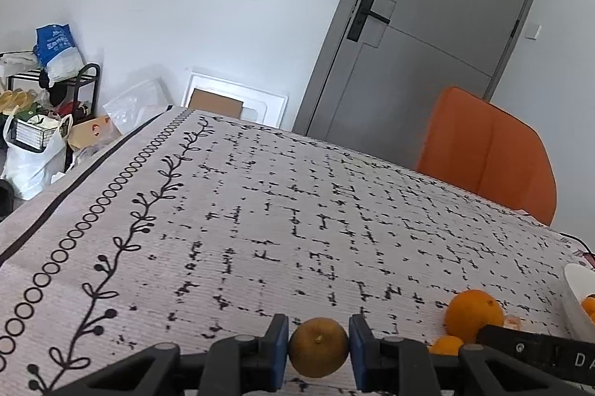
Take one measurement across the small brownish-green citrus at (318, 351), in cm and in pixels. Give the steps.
Actual size ≈ 2.2 cm
Opposite edges: (318, 317), (318, 378)
Apparent size = 378 - 317 = 61 px
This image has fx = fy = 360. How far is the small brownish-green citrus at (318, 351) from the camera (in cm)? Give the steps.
Depth = focal length × actual size / apparent size = 360 × 2.2 / 61 = 13.0 cm
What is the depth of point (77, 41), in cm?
127.4
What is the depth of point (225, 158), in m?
0.338
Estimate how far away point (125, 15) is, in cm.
126.2
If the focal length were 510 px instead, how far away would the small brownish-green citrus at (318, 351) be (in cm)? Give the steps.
Depth = focal length × actual size / apparent size = 510 × 2.2 / 61 = 18.4 cm
